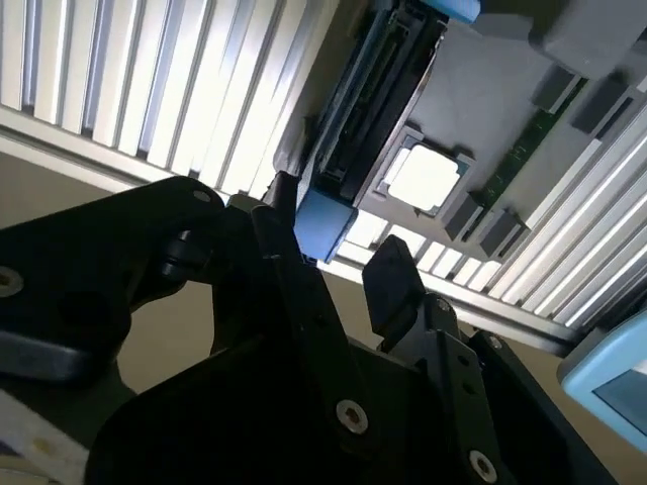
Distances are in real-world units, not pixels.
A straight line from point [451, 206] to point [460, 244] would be 1.4 inches long.
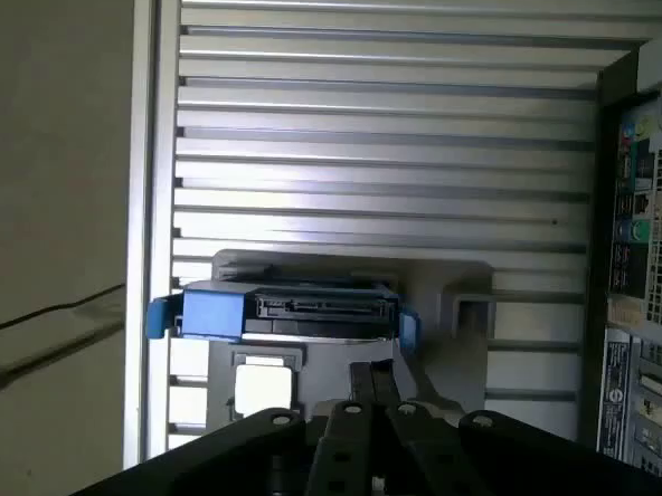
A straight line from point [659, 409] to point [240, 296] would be 10.4 inches long.
